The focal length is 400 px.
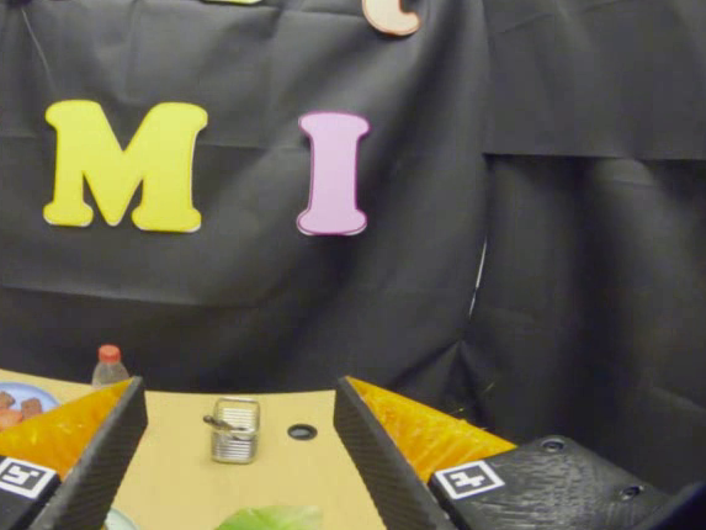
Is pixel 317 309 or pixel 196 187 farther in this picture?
pixel 317 309

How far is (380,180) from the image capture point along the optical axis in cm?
89.1

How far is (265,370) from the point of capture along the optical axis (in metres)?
0.944

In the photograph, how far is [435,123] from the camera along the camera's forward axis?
35.80 inches

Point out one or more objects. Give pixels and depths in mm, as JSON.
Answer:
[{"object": "tan table", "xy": [179, 494], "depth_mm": 455}, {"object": "bottle", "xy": [111, 364], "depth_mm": 473}]

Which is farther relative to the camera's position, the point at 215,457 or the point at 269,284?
the point at 269,284

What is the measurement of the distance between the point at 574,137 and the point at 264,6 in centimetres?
77.8

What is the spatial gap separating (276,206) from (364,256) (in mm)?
251

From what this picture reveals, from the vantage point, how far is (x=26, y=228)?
630mm

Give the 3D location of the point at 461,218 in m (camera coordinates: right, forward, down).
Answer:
(0.275, 0.964, -0.121)

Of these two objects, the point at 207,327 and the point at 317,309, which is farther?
the point at 317,309

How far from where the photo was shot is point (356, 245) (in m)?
0.927

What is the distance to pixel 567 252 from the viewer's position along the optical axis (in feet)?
2.511

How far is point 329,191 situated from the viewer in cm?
85.3

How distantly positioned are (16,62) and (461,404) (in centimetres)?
144.4

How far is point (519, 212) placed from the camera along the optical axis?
888mm

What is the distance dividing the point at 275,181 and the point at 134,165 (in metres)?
0.302

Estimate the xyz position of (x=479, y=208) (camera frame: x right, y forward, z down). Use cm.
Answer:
(33.1, 97.4, -14.9)
